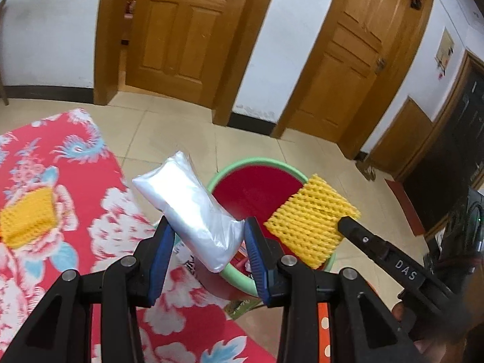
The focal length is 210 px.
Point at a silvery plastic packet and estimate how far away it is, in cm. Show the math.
Location: (210, 232)
Opposite edges: (157, 168), (234, 255)
Apparent size = √((234 - 157)² + (255 - 168)²) = 116 px
Physical size ≈ 6.4 cm
Depth = focal length · physical size / apparent size = 210 · 6.4 / 116 = 11.6 cm
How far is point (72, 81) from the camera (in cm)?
114.1
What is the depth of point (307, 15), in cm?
88.5
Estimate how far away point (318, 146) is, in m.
1.667
